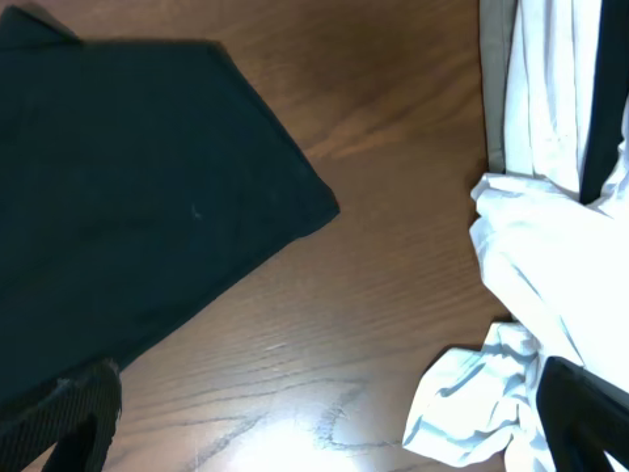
Can you tell how far the white garments near (587, 256) is from the camera?
1. 28 centimeters
2. 17 centimeters
1
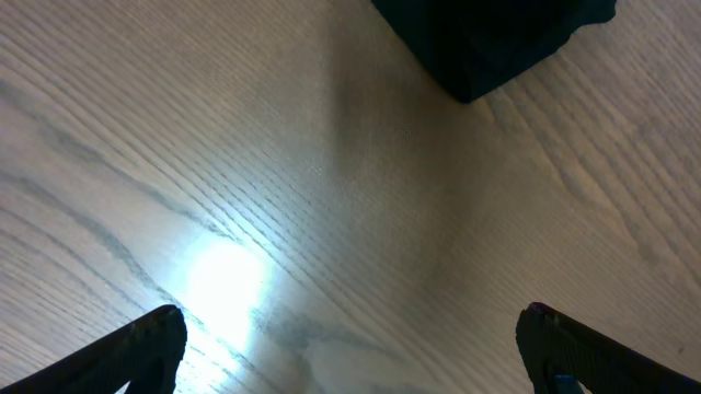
Can you tell how far the clothes near (481, 39) is from the camera?
1. 43 centimeters
2. 23 centimeters
2
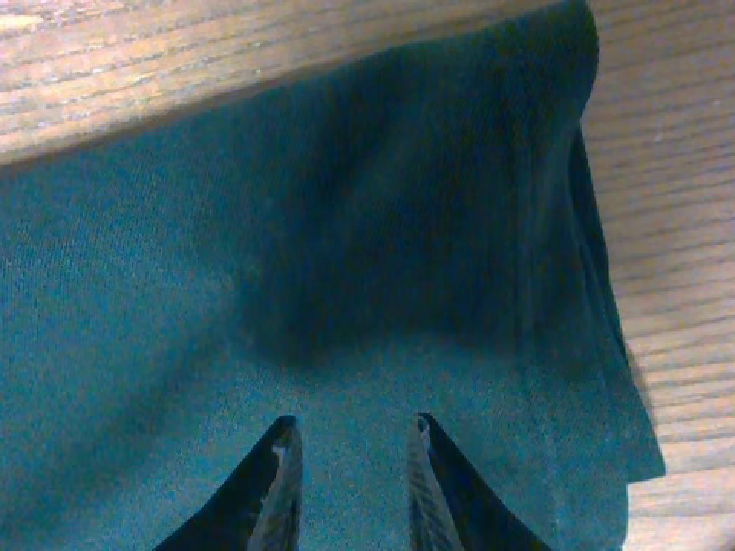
Can you tell how far the cloth near (98, 306) is from the camera?
1. 22 centimeters
2. 14 centimeters
2
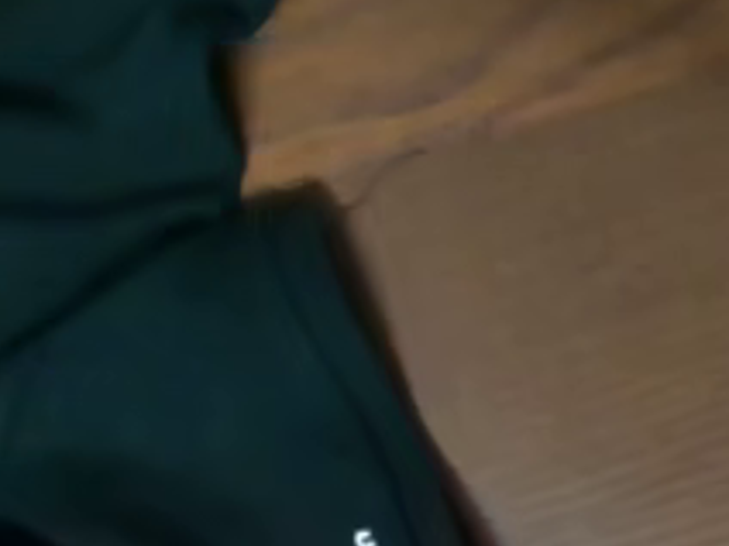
Can you tell how far the spot at (263, 252) is from the camera?
1. 21 centimeters
2. 61 centimeters
3. 35 centimeters
3
